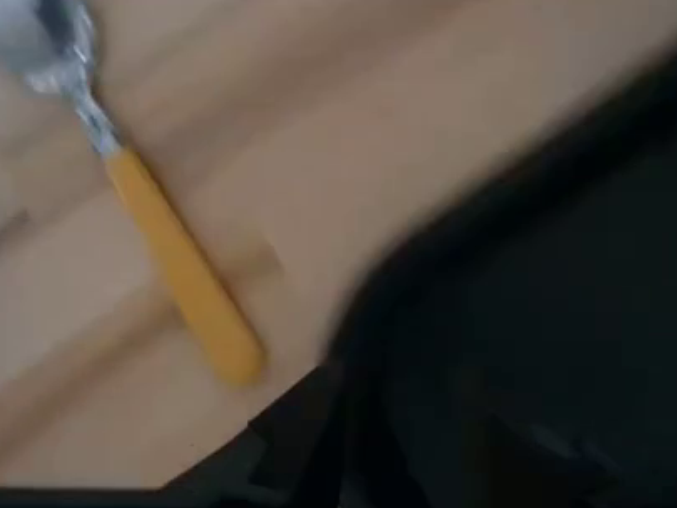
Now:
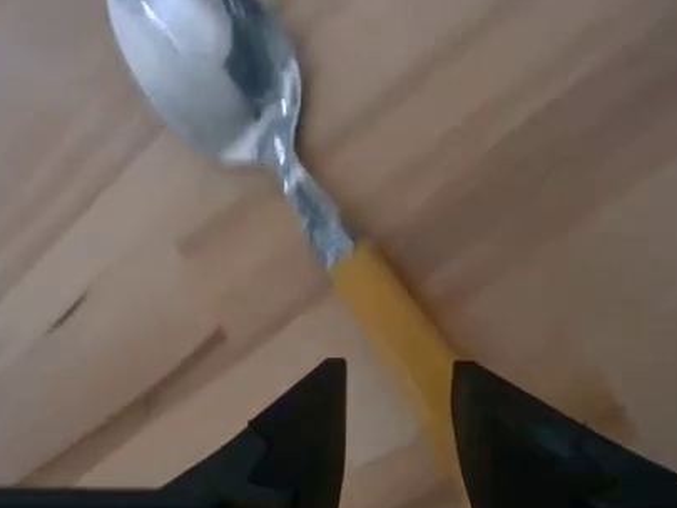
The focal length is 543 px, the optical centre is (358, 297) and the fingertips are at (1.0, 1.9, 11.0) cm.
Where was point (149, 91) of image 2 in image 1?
out of view
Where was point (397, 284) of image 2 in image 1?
[150, 180]
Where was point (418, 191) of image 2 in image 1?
[169, 118]
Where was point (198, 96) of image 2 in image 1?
[16, 33]
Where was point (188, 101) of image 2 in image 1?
[8, 35]
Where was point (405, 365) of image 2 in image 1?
[145, 235]
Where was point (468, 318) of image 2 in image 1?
[196, 199]
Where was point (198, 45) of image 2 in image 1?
out of view
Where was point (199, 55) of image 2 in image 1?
[17, 1]
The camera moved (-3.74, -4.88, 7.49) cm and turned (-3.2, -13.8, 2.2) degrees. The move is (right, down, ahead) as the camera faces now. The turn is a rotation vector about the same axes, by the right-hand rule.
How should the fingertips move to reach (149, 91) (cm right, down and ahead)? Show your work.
In image 1: out of view, so can't triangulate
Depth by eye ≈ 13.8 cm
Right of the camera = (x - centre x) · depth / focal length = (149 - 358) · 13.8 / 543 = -5.3 cm
Down from the camera = (y - centre y) · depth / focal length = (91 - 297) · 13.8 / 543 = -5.2 cm
From the fingertips = (right, down, depth) - fingertips = (-5.3, -5.2, 13.8) - (1.0, 1.9, 11.0) = (-6.3, -7.1, 2.8) cm
Would the fingertips close on that exact spot? no
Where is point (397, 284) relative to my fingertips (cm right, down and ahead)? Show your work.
In image 1: (150, 180)
Lens distortion: small
With the camera's turn undone = (150, 180) rotated by (3.2, 13.8, -2.2) degrees = (284, 161)
Parallax in y = 161 - 284 = -123 px
Pixels from centre = 161 - 297 = -136 px
Depth = (focal length · move down - pixels from centre · move ahead) / parallax = (543 · (-4.88) - (-136) · 7.49) / (-123) = (-2649.84 - (-1018.64)) / (-123) = -1631.2 / (-123) = 13.3 cm
Right of the camera = (x - centre x) · depth / focal length = (397 - 358) · 13.3 / 543 = 1.0 cm
Down from the camera = (y - centre y) · depth / focal length = (284 - 297) · 13.3 / 543 = -0.3 cm
From the fingertips = (right, down, depth) - fingertips = (1.0, -0.3, 13.3) - (1.0, 1.9, 11.0) = (0.0, -2.2, 2.3) cm
Would the fingertips close on that exact spot? no
